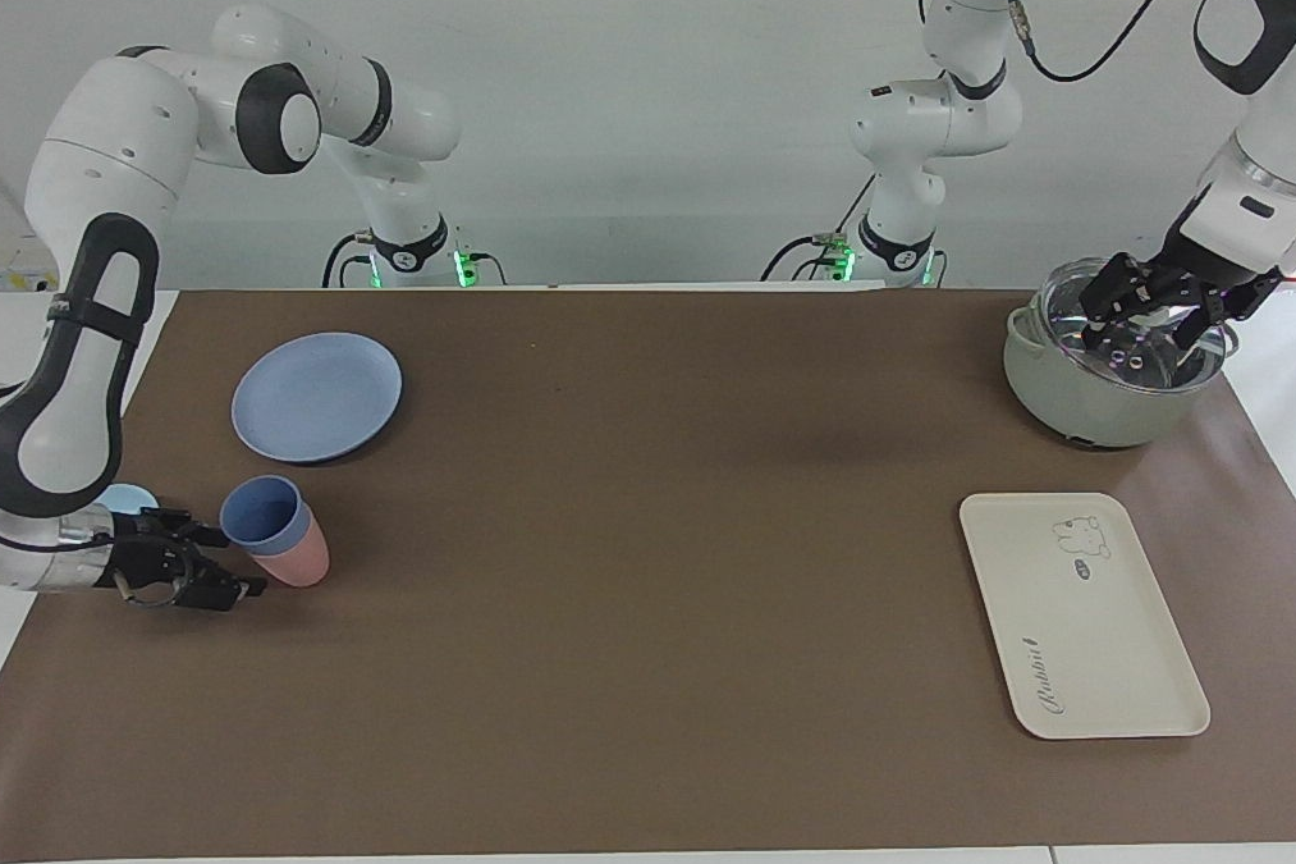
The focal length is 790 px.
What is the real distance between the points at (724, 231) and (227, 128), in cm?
132.1
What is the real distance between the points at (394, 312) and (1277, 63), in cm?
107.1
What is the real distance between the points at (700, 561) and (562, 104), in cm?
112.2
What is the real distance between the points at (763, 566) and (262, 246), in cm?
157.5
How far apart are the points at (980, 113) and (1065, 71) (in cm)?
72.7
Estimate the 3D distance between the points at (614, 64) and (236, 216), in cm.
96.6
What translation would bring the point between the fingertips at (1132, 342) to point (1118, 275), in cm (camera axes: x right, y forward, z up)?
-6.3, -8.4, 4.5
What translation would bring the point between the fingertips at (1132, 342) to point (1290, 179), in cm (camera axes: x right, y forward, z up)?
-1.3, -20.1, 8.6
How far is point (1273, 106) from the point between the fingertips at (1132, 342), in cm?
24.8
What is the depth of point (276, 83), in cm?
78.8
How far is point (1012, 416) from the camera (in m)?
1.107
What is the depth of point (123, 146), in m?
0.690
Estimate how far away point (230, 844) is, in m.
0.781
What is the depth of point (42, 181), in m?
0.670
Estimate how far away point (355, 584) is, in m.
0.946
